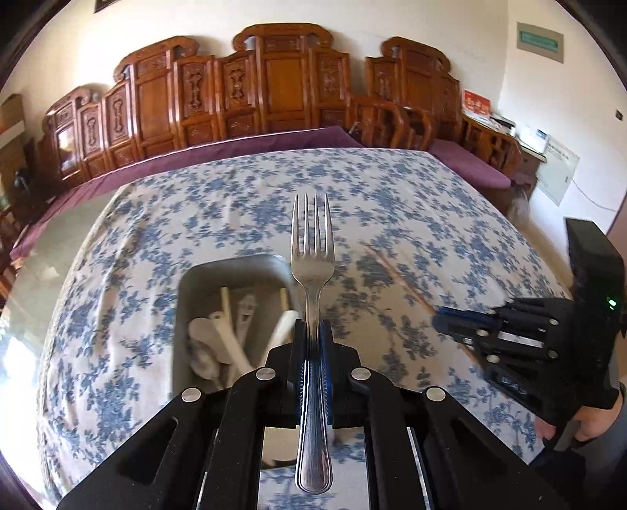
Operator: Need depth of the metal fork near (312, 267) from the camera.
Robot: 15.3 cm
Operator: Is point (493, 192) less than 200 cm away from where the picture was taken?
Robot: yes
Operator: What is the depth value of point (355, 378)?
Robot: 7.7 cm
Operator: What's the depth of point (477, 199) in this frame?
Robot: 49.8 cm
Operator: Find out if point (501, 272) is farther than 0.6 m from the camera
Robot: no
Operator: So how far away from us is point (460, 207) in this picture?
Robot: 46.0 cm
